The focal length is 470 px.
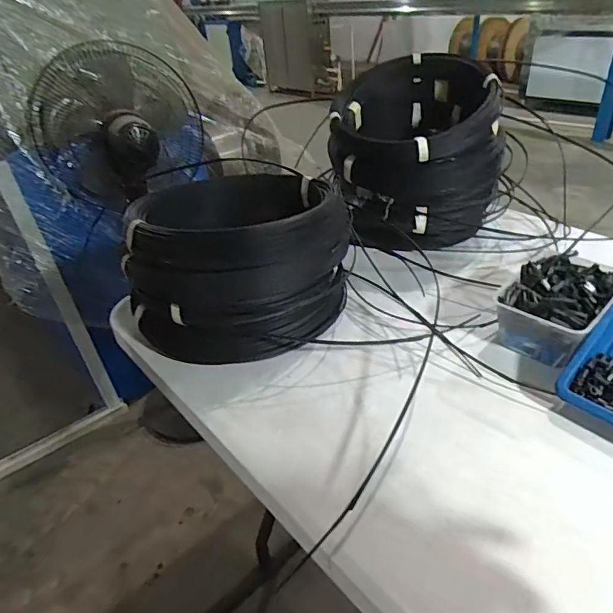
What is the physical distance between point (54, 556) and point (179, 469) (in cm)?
35.6

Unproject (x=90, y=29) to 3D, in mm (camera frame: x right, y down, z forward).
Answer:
(-491, -634, 1138)

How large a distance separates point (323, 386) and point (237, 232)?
21.3 cm

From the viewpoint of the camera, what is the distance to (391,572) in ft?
1.235

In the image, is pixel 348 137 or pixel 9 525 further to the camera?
pixel 9 525

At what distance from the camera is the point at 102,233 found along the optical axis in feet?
4.319

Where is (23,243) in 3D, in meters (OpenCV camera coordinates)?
(-0.709, -0.156, 1.236)

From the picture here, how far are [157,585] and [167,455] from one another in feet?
1.244

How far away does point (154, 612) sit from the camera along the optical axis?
1.130 metres

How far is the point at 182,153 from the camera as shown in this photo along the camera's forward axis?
1319mm

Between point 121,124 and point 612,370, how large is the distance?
1048 mm

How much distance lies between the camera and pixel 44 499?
133.6 centimetres

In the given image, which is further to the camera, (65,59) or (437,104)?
(65,59)

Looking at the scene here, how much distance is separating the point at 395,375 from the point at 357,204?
1.149 feet

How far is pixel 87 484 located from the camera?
54.79 inches

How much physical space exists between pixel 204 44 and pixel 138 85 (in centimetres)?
26.4

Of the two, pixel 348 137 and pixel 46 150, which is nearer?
pixel 348 137

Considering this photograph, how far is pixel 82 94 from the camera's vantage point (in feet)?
3.855

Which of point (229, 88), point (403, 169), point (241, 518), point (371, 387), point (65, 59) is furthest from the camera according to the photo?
point (229, 88)

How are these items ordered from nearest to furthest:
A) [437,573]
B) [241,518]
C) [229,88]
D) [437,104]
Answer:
[437,573] → [437,104] → [241,518] → [229,88]

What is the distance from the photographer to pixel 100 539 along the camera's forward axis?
4.009 ft

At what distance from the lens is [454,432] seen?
1.613ft

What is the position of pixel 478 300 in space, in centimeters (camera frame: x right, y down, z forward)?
(26.0, -0.8, 68.5)
